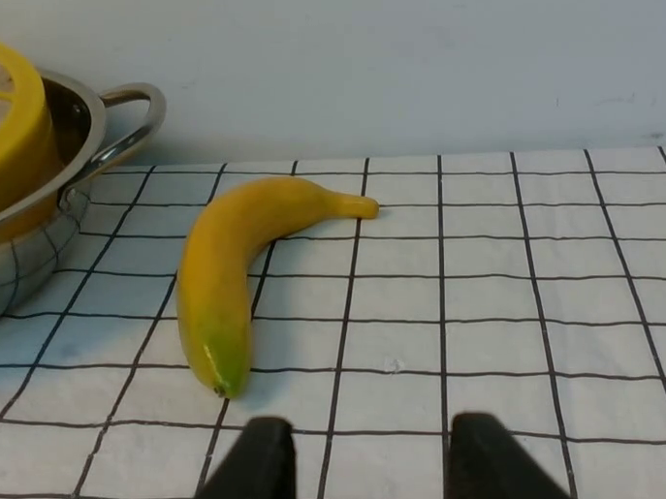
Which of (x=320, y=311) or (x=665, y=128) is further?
(x=665, y=128)

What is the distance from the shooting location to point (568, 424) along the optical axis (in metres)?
0.36

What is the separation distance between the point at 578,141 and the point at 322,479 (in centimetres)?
32.3

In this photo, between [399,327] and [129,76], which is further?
[129,76]

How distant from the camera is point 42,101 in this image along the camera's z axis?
0.46 m

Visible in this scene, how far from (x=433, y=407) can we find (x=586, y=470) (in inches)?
2.65

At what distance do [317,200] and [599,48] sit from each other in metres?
0.20

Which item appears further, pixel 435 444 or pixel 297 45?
pixel 297 45

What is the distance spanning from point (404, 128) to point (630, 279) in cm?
19.1

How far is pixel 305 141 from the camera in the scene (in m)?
0.58

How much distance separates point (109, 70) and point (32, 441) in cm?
27.5

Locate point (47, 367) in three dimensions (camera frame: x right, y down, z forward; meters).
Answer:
(-0.133, 0.055, 0.412)

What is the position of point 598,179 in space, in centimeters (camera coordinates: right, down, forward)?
(16.1, -4.2, 53.4)

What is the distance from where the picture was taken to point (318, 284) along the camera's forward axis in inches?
18.04

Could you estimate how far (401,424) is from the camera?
364 mm

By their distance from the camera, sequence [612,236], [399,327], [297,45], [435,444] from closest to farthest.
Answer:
[435,444], [399,327], [612,236], [297,45]

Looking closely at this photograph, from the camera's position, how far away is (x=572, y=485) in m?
0.33

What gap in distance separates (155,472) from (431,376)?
0.12 meters

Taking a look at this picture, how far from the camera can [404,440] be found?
1.169ft

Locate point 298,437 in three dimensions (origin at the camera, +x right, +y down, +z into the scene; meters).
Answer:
(-0.014, 0.078, 0.363)

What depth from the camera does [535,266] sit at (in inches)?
18.07

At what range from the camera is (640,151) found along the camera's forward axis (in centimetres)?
56.1

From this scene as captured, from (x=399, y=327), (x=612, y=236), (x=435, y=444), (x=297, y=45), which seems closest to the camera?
(x=435, y=444)
